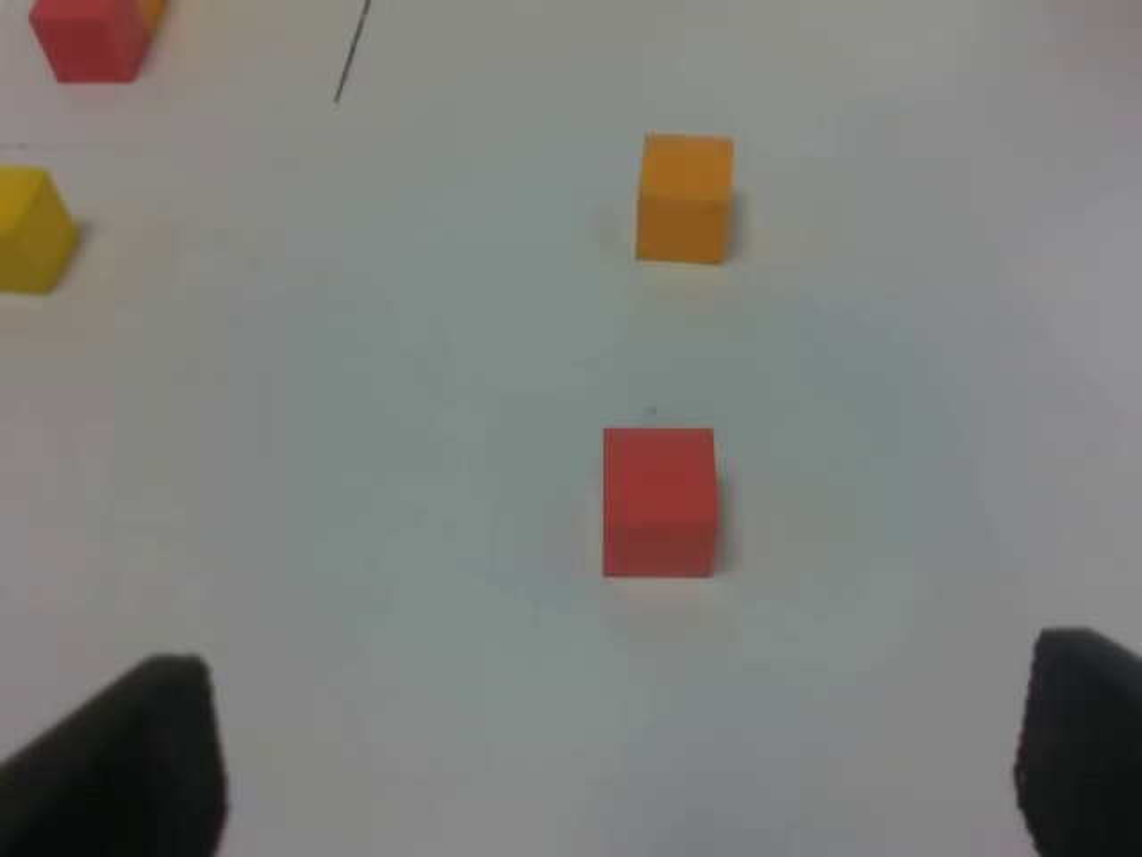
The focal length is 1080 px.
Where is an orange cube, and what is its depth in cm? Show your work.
Pixel: (687, 199)
Endpoints: (680, 261), (688, 136)
Size in pixels = sqrt((688 - 680)^2 + (261 - 136)^2) = 125 px
Actual size ≈ 5.6 cm
Distance from the camera = focal length * actual size / size in pixels = 1080 * 5.6 / 125 = 48.4 cm
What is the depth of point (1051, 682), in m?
0.112
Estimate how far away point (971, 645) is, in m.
0.387
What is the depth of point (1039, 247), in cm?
51.8
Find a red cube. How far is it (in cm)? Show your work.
Pixel: (659, 502)
Endpoints: (661, 429), (661, 577)
Size in pixels = 577 - 429 = 148 px
Actual size ≈ 5.5 cm
Distance from the camera = focal length * actual size / size in pixels = 1080 * 5.5 / 148 = 40.1 cm
